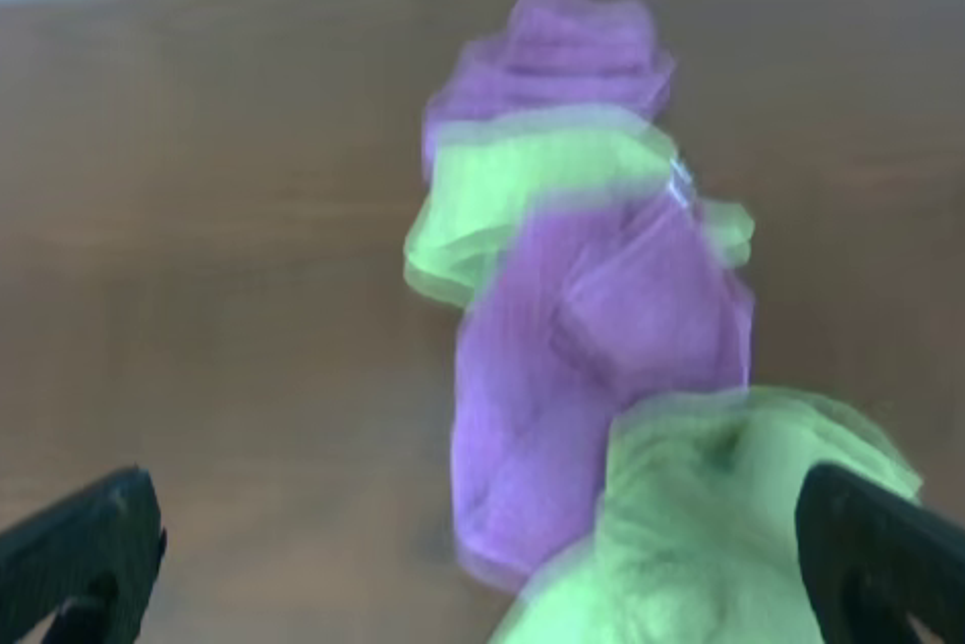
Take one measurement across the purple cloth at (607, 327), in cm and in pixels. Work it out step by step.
Actual size ≈ 18.8 cm
Edge pixels: (452, 475), (703, 237)
Size in pixels = √((703 − 452)² + (475 − 237)²) = 346 px
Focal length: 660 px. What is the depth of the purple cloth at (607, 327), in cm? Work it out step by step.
Depth = focal length × actual size / size in pixels = 660 × 18.8 / 346 = 35.9 cm
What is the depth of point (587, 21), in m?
0.474
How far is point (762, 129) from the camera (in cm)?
51.5
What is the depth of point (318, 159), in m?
0.511
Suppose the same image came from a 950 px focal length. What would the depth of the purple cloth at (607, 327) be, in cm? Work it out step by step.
Depth = focal length × actual size / size in pixels = 950 × 18.8 / 346 = 51.6 cm
